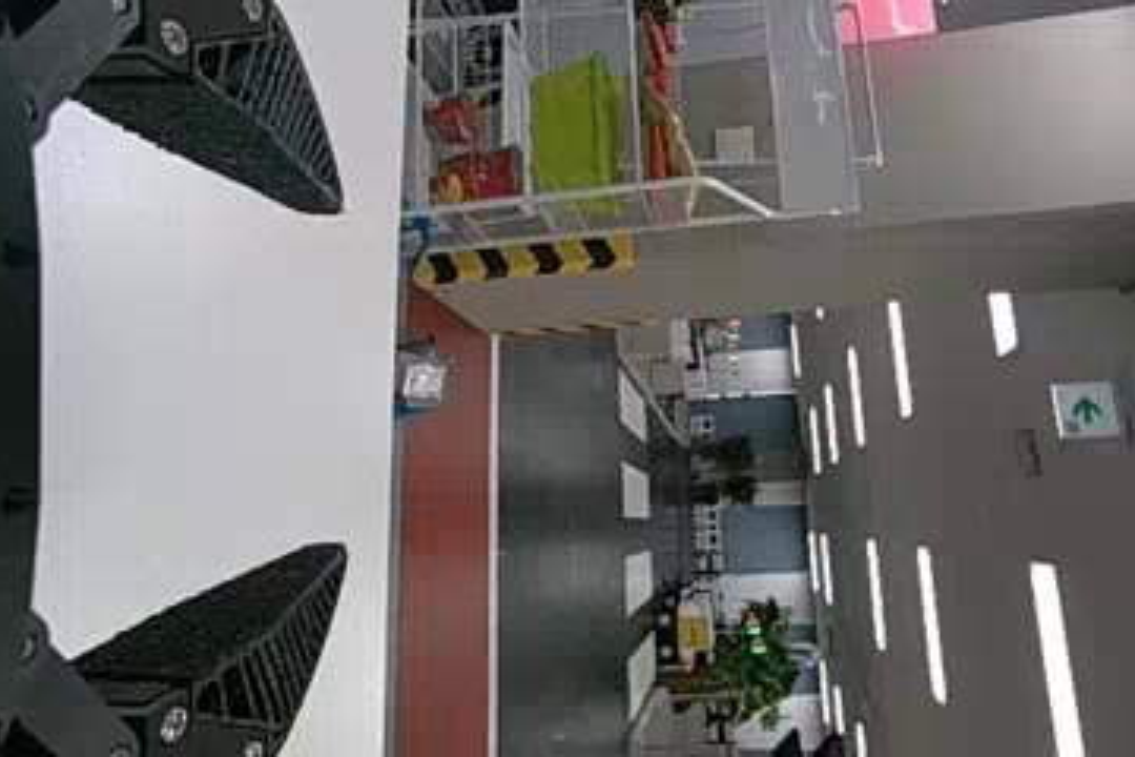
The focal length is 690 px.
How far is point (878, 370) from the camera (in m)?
7.41
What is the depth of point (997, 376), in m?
4.21
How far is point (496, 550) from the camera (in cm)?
334.1
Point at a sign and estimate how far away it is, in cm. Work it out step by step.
Pixel: (1086, 414)
Endpoints: (1055, 412), (1118, 408)
Span in pixels = sqrt((1118 - 1055)**2 + (412 - 408)**2) = 63 px
True span ~ 24.5 cm
Depth = focal length * true span / span in pixels = 690 * 24.5 / 63 = 268.3 cm
